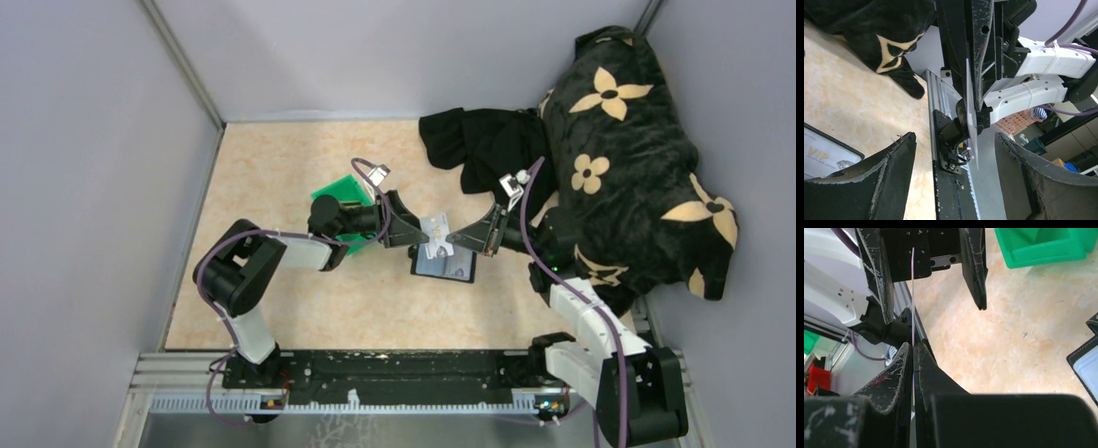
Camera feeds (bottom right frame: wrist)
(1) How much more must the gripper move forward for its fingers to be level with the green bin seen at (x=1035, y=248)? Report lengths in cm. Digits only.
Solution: 21
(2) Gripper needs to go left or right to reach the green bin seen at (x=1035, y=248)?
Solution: right
